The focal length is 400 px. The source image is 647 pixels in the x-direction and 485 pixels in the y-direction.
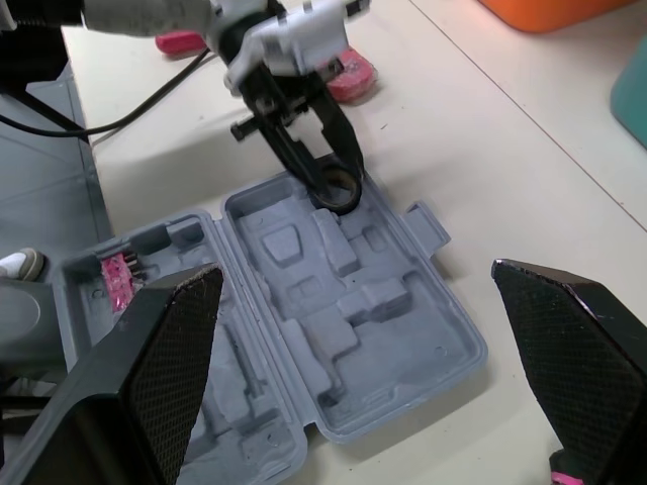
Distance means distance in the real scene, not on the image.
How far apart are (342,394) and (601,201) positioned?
0.282 m

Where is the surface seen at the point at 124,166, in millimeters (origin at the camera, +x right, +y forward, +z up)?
(-185, 365, 72)

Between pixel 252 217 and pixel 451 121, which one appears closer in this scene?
pixel 252 217

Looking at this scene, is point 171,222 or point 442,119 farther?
point 442,119

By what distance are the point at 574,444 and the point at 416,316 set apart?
0.211m

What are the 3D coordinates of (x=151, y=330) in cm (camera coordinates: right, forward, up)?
(-2.8, 6.4, -1.4)

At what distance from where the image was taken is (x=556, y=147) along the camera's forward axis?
0.377 metres

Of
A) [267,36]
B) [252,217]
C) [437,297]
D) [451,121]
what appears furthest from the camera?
[451,121]

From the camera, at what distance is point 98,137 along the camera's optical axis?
38.4 cm

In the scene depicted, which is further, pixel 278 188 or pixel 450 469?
pixel 278 188

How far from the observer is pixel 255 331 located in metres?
0.261

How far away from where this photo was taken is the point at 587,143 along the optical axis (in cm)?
37.9

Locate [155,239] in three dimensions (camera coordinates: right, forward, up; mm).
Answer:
(-131, 306, 3)

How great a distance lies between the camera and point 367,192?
325 mm

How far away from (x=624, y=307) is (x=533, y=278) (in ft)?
0.057

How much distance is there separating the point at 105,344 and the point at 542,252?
328mm

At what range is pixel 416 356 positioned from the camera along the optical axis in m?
0.268

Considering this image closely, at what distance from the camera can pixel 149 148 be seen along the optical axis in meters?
0.374

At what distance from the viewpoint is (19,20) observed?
24.5 centimetres

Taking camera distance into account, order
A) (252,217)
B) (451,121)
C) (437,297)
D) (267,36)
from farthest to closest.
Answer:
(451,121) > (252,217) > (437,297) > (267,36)

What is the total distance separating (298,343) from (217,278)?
0.170 metres

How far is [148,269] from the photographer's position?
0.304 meters

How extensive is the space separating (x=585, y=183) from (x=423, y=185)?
149 millimetres
